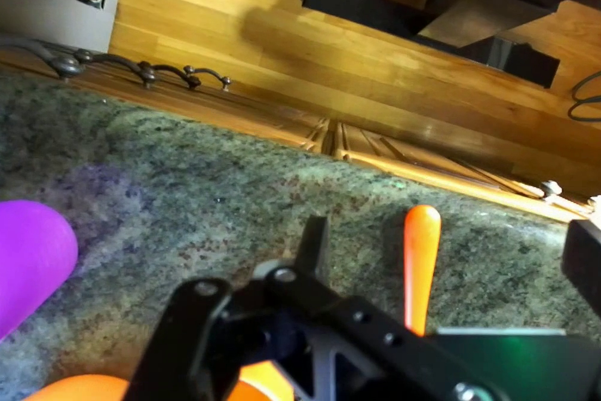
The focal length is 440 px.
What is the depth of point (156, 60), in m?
1.11
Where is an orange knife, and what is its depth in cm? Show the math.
Position in the image: (423, 217)
Edge pixels: (404, 268), (433, 271)
Span in the image = √((433 − 404)² + (271 − 268)²) = 29 px
Physical span ≈ 1.8 cm
Depth = focal length × physical span / span in the image = 440 × 1.8 / 29 = 27.3 cm
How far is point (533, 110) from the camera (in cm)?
118.7
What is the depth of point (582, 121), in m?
1.20
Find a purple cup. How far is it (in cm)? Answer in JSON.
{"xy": [25, 235], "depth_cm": 22.1}
